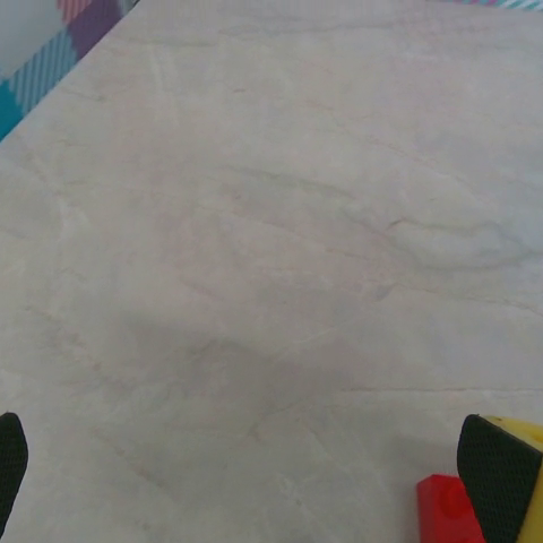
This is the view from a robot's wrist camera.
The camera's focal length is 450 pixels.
Aiming the tool tip at the small red plastic block near (449, 509) without moving forward requires 6.6 centimetres right and 5.5 centimetres down.
To be level with the small red plastic block near (449, 509), the gripper must still advance 2.3 centimetres.
